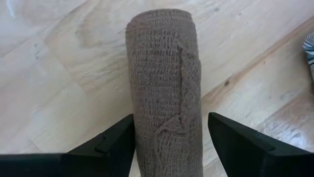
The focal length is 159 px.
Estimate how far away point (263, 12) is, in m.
0.130
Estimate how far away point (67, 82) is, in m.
0.116
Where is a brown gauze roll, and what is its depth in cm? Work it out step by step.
Location: (164, 83)
Endpoints: (132, 97), (200, 90)
Size in the image = √((200 − 132)² + (97 − 90)²) = 68 px
True size ≈ 3.8 cm
Distance from the camera = focal length × true size / size in the image = 159 × 3.8 / 68 = 8.9 cm
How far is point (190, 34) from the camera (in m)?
0.083
